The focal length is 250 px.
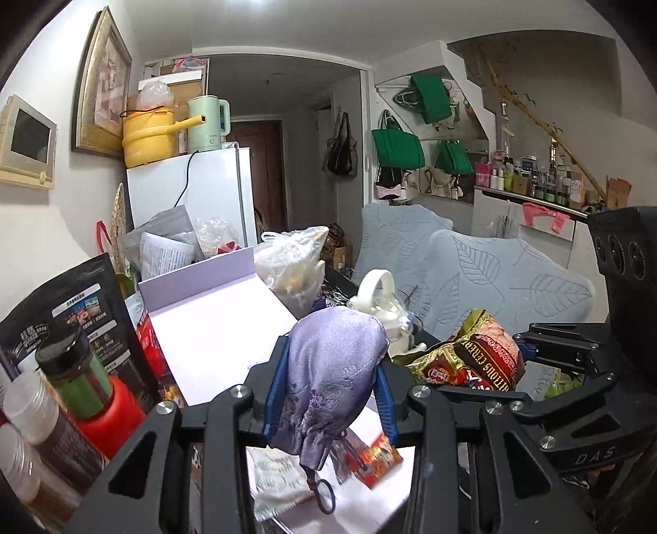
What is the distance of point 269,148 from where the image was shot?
11.344 ft

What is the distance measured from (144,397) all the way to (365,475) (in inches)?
13.15

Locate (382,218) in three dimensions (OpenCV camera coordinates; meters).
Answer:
(0.226, -0.243, 0.990)

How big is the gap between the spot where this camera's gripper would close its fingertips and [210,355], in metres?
0.27

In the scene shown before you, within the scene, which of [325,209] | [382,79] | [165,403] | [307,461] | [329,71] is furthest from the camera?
[325,209]

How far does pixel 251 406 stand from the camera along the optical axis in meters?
0.07

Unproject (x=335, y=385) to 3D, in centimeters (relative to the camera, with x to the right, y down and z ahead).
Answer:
(0.3, 4.1, 9.1)

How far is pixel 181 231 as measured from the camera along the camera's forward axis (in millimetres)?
489

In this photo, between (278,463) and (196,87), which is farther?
(196,87)

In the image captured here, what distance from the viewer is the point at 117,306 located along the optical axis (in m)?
0.26

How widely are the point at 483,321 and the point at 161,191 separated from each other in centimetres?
101.1

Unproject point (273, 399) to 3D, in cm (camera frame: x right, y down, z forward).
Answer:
(-1.8, 4.1, 7.7)

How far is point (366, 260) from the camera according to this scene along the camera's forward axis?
103.8 cm

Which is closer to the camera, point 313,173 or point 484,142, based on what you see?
point 484,142

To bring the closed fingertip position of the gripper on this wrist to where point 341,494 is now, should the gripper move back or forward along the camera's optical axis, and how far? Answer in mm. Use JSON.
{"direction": "forward", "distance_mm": 89}

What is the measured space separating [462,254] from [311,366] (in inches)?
22.63

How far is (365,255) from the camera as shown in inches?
41.33

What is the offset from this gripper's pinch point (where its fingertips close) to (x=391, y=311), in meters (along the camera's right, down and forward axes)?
(0.087, 0.010, 0.203)

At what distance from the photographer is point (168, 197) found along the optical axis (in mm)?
777

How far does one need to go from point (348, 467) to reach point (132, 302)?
1.711ft

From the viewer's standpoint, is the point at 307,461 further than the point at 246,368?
No

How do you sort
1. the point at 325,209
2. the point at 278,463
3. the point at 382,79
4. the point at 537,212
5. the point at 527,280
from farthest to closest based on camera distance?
the point at 325,209
the point at 382,79
the point at 537,212
the point at 527,280
the point at 278,463

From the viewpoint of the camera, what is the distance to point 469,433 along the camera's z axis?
61 mm

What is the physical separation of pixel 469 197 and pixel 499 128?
0.91m

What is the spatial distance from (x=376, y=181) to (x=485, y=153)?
101.4cm

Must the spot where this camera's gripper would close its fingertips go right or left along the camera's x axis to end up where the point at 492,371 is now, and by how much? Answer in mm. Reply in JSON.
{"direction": "right", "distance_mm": 88}

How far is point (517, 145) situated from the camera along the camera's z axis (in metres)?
1.30
